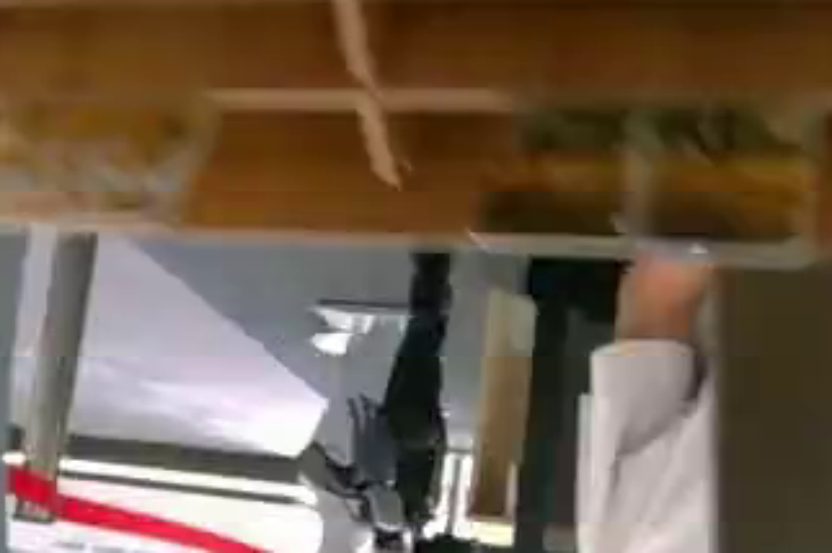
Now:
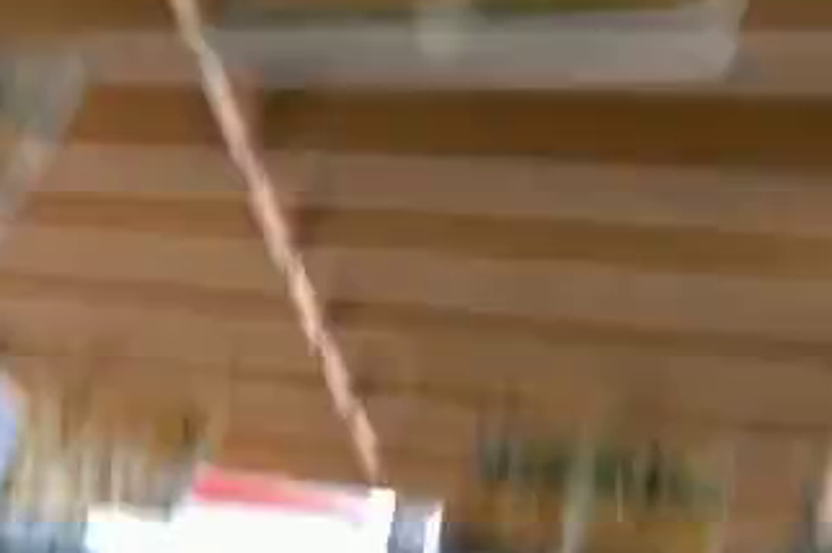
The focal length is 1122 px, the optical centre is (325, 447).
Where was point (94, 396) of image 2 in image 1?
[58, 109]
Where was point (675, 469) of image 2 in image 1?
[749, 122]
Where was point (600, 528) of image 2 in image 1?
[669, 182]
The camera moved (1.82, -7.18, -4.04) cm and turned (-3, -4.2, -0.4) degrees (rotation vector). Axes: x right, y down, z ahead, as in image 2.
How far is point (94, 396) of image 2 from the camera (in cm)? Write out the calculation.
In image 1: (58, 109)
Lens distortion: small
With the camera's turn undone = (58, 109) rotated by (3, 4.2, 0.4) degrees = (142, 48)
Disparity in y = 48 - 396 = -348 px
Pixels from centre = 48 - 447 = -399 px
Depth = (focal length · move down - pixels from centre · move ahead) / disparity = (1122 · (-7.18) - (-399) · (-4.04)) / (-348) = (-8055.96 - 1611.96) / (-348) = -9667.92 / (-348) = 27.8 cm
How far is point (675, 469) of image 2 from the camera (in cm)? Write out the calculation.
In image 1: (749, 122)
Lens distortion: small
With the camera's turn undone = (749, 122) rotated by (3, 4.2, 0.4) degrees = (857, 49)
Disparity in y = 49 - 469 = -420 px
Pixels from centre = 49 - 447 = -398 px
Depth = (focal length · move down - pixels from centre · move ahead) / disparity = (1122 · (-7.18) - (-398) · (-4.04)) / (-420) = (-8055.96 - 1607.92) / (-420) = -9663.88 / (-420) = 23.0 cm
